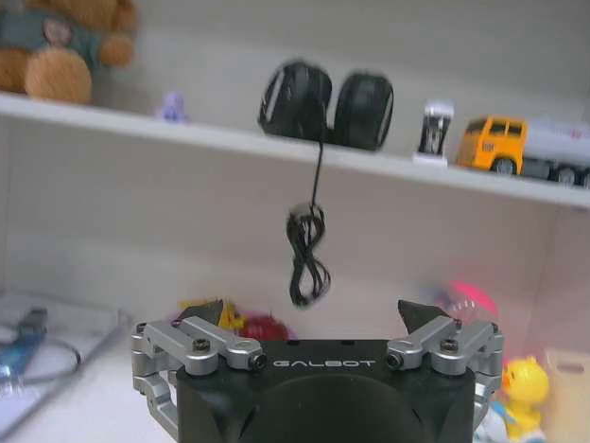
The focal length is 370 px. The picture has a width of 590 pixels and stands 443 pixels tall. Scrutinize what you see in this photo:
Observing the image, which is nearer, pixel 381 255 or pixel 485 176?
pixel 485 176

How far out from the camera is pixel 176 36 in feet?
1.965

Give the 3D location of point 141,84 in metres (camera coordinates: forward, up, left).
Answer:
(0.608, 0.227, 0.255)

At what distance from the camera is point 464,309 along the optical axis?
58.9 centimetres

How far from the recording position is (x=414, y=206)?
0.644 m

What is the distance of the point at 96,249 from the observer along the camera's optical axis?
25.57 inches

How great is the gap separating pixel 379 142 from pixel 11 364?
527mm

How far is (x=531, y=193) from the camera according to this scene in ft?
1.331

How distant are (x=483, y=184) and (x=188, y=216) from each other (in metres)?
0.461

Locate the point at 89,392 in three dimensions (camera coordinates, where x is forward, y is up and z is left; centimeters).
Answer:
(46.4, -21.7, 26.1)

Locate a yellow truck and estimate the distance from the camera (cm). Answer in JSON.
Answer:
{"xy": [526, 149], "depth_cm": 49.7}

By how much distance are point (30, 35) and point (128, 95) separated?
0.499 feet

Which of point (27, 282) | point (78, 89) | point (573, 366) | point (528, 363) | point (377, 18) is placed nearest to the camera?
point (78, 89)

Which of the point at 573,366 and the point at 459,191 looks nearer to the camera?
the point at 573,366

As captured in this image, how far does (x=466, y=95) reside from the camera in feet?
2.027

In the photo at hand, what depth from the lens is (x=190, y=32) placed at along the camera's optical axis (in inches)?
23.55

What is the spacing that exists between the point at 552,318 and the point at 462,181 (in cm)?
39.4

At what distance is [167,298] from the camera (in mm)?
664
